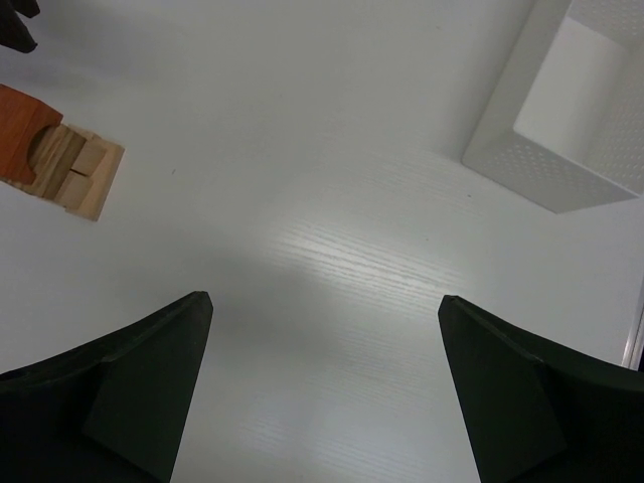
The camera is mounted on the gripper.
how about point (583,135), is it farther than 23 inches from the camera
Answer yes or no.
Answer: No
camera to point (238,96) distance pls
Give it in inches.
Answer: 15.3
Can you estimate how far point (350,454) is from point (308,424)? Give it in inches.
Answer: 2.0
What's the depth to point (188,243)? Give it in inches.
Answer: 14.9
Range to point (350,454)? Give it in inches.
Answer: 15.0
